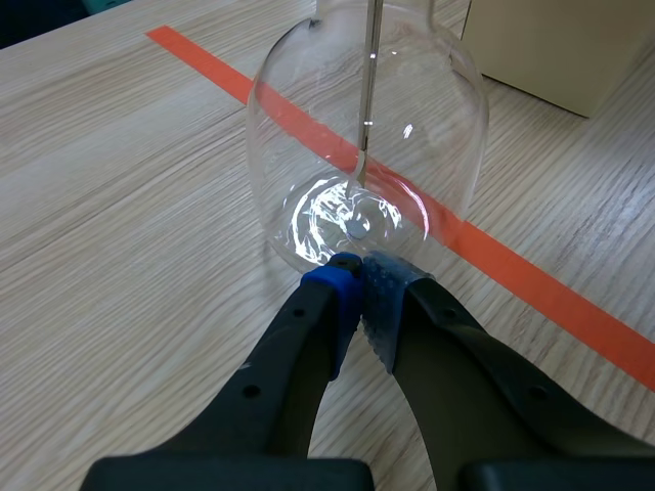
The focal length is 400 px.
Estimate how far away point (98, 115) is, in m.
0.255
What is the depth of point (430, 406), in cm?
9.3
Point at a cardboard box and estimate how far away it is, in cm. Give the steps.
Location: (565, 51)
Edges: (474, 58), (632, 58)
Apparent span = 632 - 474 = 158 px
Real span ≈ 8.8 cm
Distance = focal length · real span / apparent span = 400 · 8.8 / 158 = 22.3 cm
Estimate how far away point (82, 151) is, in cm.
23.6
